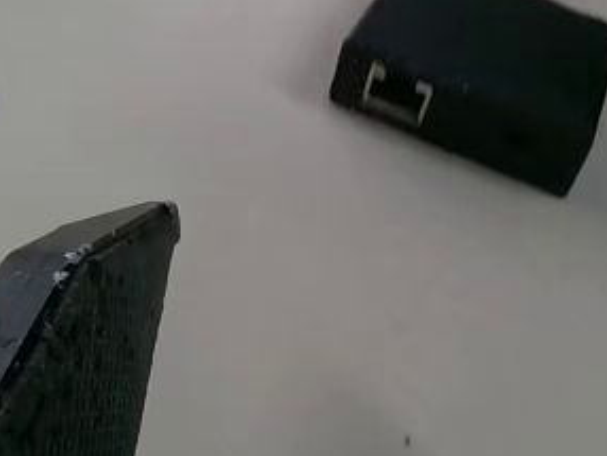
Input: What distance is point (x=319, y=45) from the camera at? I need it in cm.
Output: Approximately 19.2 centimetres
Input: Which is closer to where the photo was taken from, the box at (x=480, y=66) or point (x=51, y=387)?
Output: Point (x=51, y=387)
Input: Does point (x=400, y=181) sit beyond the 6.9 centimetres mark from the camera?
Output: Yes
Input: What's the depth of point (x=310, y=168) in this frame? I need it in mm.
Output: Approximately 169 millimetres
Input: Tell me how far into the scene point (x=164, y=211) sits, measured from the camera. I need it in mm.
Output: Approximately 97 millimetres
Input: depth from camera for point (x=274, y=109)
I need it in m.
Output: Approximately 0.177 metres
